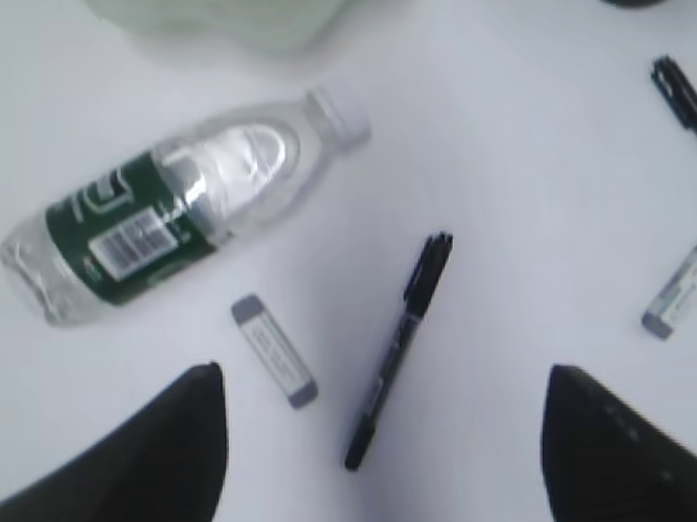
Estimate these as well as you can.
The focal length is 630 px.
(1) Camera distance of the surface at column 689, row 229? Measure in metres. Just the number.
Solution: 0.348
(2) Camera distance of the surface at column 689, row 512? Measure in metres. Just the number.
Solution: 0.072
(3) Camera distance of the surface at column 678, row 111? Measure in metres. Just the number.
Solution: 0.340
(4) Camera distance of the surface at column 351, row 214? Measure in metres. Just the number.
Solution: 0.336
(5) Camera distance of the surface at column 542, row 151? Measure in metres. Just the number.
Solution: 0.340
(6) Camera distance of the surface at column 362, row 53? Measure in metres. Just the number.
Solution: 0.330
(7) Less than 0.6 m from the camera: is that where the surface at column 380, row 99 is?
Solution: yep
